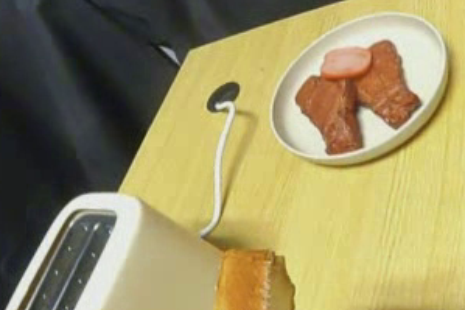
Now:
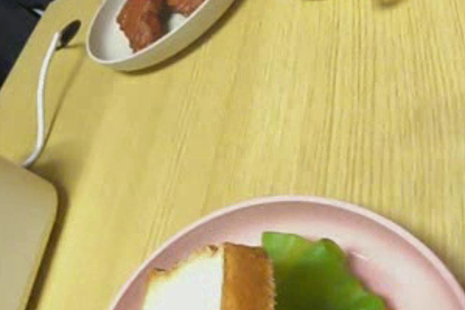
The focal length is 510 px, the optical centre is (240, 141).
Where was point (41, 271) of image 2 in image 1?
out of view
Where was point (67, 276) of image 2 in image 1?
out of view
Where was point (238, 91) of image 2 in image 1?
[448, 206]
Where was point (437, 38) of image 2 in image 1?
out of view
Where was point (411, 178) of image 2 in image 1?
out of view
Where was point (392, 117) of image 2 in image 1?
out of view
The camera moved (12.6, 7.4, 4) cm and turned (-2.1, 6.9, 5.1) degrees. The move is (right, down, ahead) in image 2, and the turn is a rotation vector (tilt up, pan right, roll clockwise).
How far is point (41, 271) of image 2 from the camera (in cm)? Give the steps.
Same point in image 1: out of view, so can't triangulate
Estimated depth ≈ 38.5 cm
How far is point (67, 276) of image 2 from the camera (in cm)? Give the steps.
Same point in image 1: out of view, so can't triangulate
Estimated depth ≈ 36.2 cm
